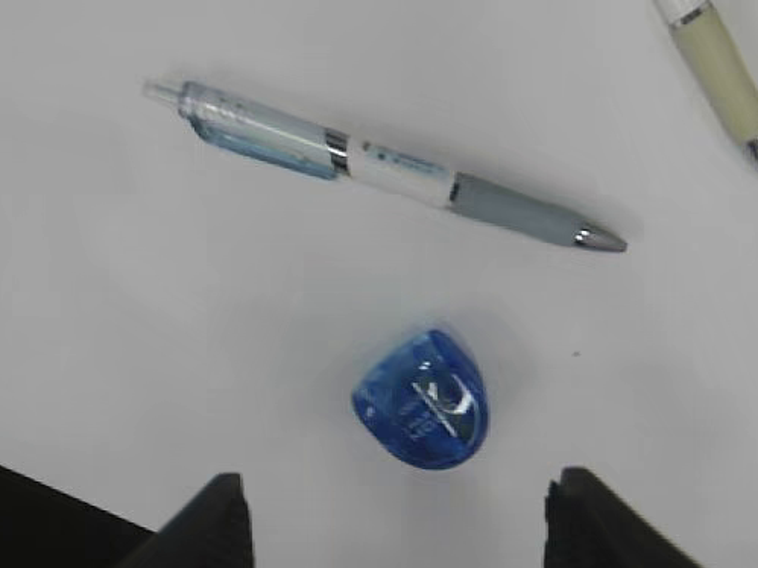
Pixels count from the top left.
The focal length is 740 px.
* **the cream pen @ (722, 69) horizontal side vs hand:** right
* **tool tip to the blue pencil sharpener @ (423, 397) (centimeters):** 11
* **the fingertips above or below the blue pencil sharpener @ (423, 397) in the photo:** below
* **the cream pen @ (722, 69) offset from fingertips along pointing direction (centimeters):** 12
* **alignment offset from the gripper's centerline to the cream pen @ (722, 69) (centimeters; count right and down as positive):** (9, -5)
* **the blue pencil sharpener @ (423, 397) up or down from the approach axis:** down
